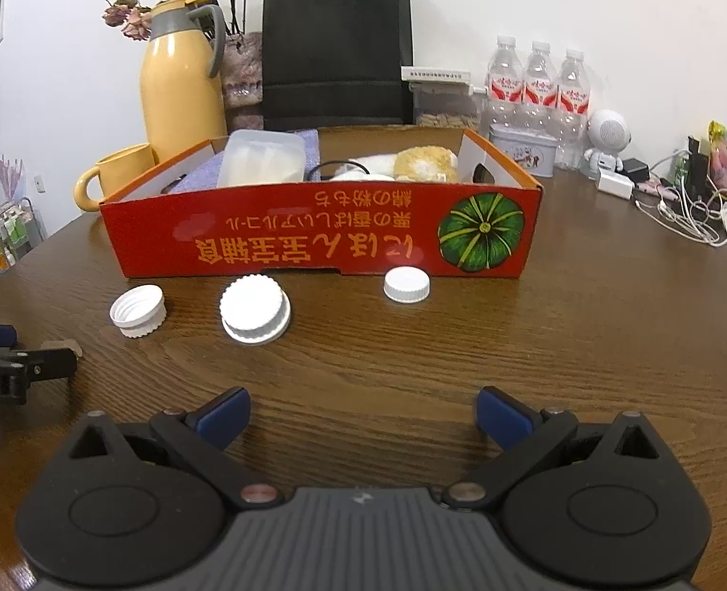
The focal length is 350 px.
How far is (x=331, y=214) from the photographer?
21.8 centimetres

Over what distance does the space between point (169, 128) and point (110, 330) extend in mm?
388

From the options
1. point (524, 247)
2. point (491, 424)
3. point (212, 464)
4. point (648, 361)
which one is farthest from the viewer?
point (524, 247)

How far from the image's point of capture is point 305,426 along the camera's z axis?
0.152 meters

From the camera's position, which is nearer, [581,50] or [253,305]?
[253,305]

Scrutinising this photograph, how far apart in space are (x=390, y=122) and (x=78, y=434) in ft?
1.835

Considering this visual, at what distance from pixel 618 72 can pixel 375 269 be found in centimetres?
62.2

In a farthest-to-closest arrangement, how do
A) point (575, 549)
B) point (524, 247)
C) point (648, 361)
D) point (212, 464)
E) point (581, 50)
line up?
point (581, 50) → point (524, 247) → point (648, 361) → point (212, 464) → point (575, 549)

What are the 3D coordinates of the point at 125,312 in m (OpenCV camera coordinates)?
(-0.157, 0.011, 0.197)

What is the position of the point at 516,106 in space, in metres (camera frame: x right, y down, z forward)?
(0.254, -0.316, 0.496)

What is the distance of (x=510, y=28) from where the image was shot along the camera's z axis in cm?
45.2

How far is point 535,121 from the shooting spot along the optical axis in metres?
0.498

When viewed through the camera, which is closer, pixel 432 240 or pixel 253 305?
pixel 253 305

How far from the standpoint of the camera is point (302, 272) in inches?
9.95

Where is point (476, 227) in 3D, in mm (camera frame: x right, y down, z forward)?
(73, -44, 219)

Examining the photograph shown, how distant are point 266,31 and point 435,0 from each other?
30.0 cm

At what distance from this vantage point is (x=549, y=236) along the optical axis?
0.303m

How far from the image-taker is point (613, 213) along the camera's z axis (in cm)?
37.0

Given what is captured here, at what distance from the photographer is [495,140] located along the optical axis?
0.471 meters

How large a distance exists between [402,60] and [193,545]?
0.584 meters

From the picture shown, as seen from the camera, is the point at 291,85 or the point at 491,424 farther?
the point at 291,85

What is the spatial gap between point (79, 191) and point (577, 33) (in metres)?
0.842

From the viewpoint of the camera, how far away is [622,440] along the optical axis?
0.222 feet
